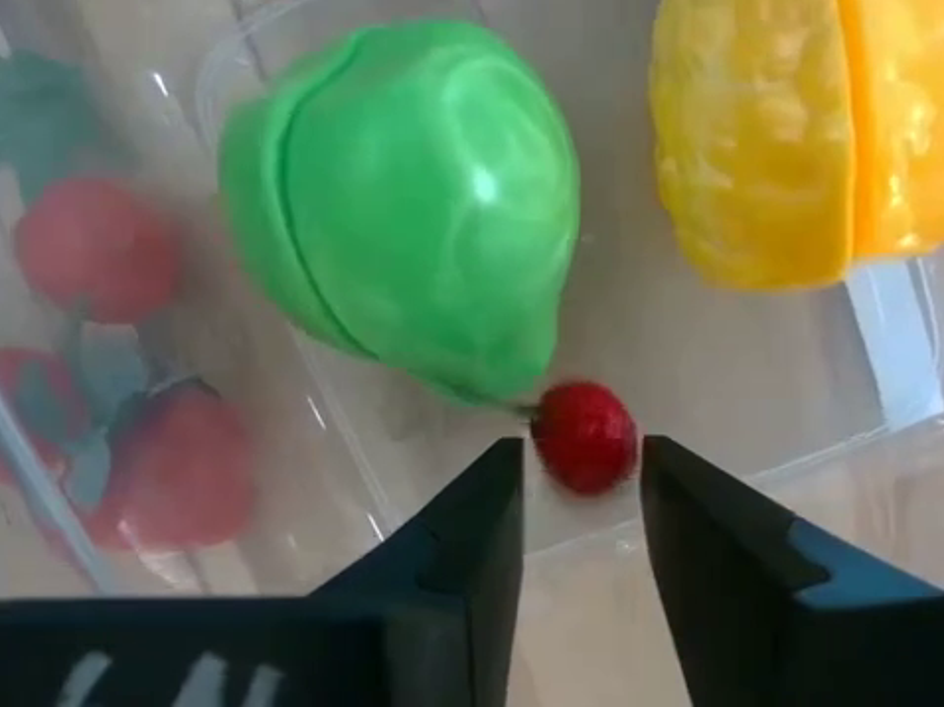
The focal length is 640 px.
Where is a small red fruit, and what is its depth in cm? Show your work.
Pixel: (581, 431)
Endpoints: (559, 384), (611, 488)
Size in pixels = sqrt((611 - 559)**2 + (488 - 384)**2) = 116 px
Real size ~ 2.2 cm
Distance from the camera = focal length * real size / size in pixels = 640 * 2.2 / 116 = 12.1 cm
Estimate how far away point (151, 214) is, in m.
0.125
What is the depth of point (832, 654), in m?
0.050
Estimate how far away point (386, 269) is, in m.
0.084
